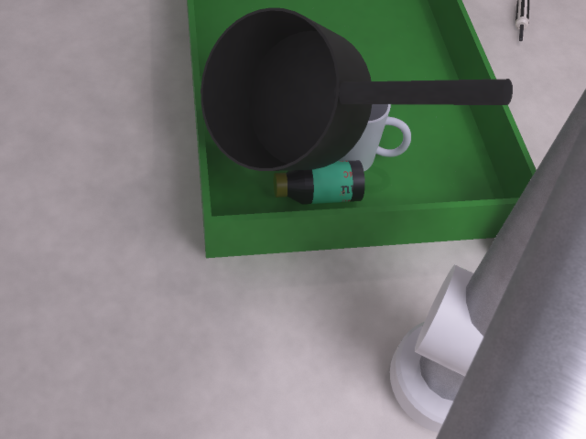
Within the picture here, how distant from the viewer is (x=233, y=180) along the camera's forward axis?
0.81 metres

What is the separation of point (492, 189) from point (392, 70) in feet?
0.79

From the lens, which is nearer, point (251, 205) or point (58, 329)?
point (58, 329)

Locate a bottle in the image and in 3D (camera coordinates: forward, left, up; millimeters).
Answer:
(322,184), at (760, -35, 42)

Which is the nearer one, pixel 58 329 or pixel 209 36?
pixel 58 329

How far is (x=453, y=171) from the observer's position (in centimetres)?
85.0

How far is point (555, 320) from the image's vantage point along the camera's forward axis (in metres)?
0.26

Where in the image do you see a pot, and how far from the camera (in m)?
[293, 92], 0.758 m

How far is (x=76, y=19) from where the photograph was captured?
0.95 metres

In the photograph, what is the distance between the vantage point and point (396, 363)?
66.0cm

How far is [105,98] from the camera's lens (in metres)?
0.87

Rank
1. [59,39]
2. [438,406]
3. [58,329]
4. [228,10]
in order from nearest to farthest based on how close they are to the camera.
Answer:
1. [438,406]
2. [58,329]
3. [59,39]
4. [228,10]

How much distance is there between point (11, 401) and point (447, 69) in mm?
733

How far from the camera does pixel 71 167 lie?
797 millimetres

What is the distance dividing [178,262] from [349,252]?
203mm

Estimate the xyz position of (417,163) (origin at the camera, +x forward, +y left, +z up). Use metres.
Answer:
(0.852, -0.167, 0.075)

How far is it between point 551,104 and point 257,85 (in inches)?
17.97

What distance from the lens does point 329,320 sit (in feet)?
2.34

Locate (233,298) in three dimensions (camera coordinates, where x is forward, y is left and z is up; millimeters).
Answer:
(718, 66, -89)
